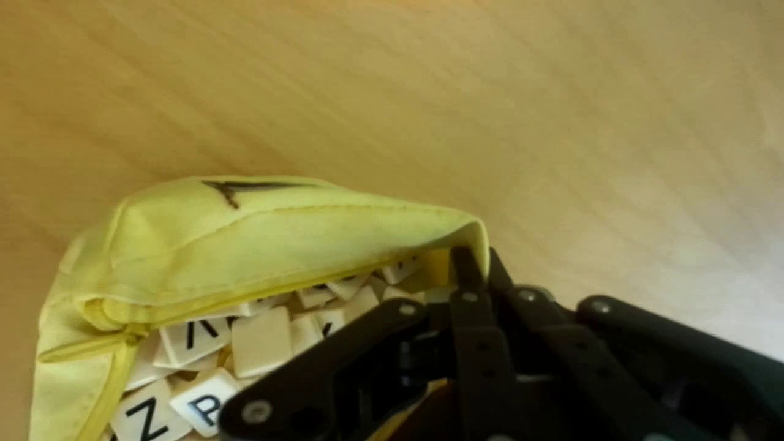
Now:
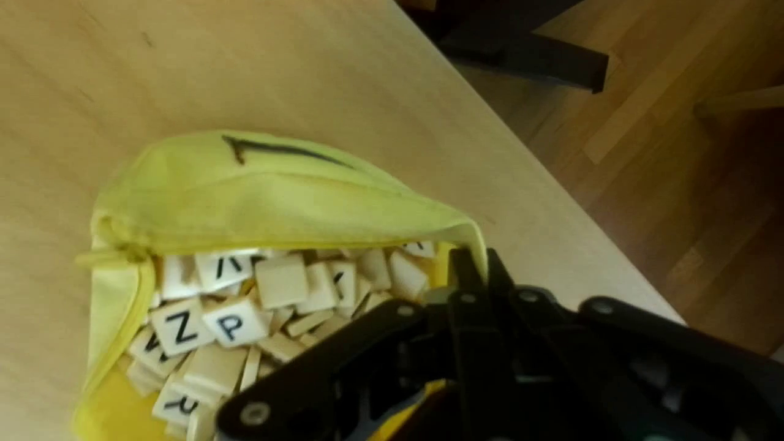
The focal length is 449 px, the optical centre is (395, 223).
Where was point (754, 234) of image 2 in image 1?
out of view
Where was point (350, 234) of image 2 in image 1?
moved
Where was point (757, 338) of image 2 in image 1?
out of view
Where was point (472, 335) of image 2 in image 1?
on the gripper
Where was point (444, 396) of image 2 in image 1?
on the gripper
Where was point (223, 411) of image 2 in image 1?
on the gripper
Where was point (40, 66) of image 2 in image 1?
out of view
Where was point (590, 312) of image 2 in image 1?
on the gripper
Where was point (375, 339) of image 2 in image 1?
on the gripper
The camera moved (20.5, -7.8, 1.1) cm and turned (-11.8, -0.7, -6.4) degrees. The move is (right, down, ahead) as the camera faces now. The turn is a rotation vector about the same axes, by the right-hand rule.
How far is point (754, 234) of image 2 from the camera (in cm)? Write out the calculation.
In image 1: out of view, so can't triangulate
Depth by eye ≈ 120.4 cm
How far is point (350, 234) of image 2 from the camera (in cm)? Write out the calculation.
In image 1: it moved, so can't triangulate
Depth by eye ≈ 15.4 cm
